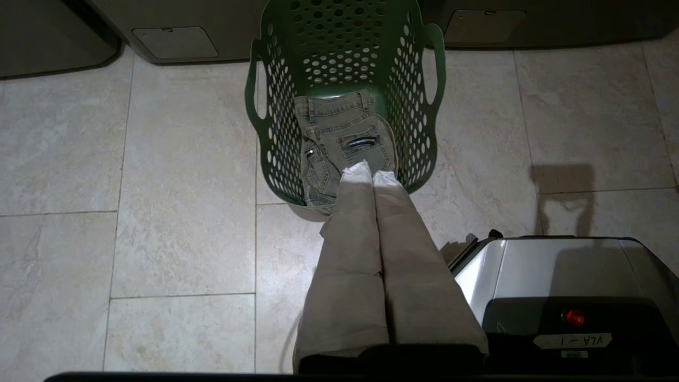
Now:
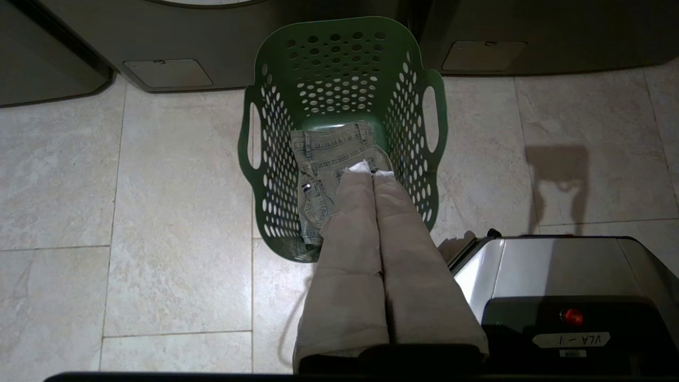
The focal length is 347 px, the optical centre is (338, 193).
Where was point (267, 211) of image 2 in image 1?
[272, 164]
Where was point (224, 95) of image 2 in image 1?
[229, 67]
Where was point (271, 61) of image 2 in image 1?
[276, 22]
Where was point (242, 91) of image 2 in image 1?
[247, 60]
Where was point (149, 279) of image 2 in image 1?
[155, 244]
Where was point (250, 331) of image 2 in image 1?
[253, 293]
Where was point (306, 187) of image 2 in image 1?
[309, 152]
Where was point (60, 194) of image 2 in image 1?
[69, 162]
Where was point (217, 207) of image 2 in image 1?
[222, 175]
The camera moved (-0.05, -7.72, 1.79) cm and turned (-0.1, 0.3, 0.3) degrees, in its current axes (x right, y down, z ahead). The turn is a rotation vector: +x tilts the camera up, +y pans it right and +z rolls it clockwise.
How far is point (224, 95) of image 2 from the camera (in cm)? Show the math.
Same point in image 1: (229, 67)
Lens distortion: small
Without the rotation = (229, 67) rotated by (0.1, -0.3, -0.3) degrees = (226, 67)
Disparity in y = 67 − 95 = -28 px
Pixels from centre = 67 − 193 = -126 px
Depth = (focal length × move down − pixels from centre × move ahead) / disparity = (347 × (-7.72) − (-126) × 1.79) / (-28) = (-2678.84 − (-225.54)) / (-28) = -2453.3 / (-28) = 87.6 cm
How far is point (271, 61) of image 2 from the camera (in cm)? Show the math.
Same point in image 1: (276, 22)
Lens distortion: small
Without the rotation = (276, 22) rotated by (0.1, -0.3, -0.3) degrees = (273, 21)
Disparity in y = 21 − 61 = -40 px
Pixels from centre = 21 − 193 = -172 px
Depth = (focal length × move down − pixels from centre × move ahead) / disparity = (347 × (-7.72) − (-172) × 1.79) / (-40) = (-2678.84 − (-307.88)) / (-40) = -2370.96 / (-40) = 59.3 cm
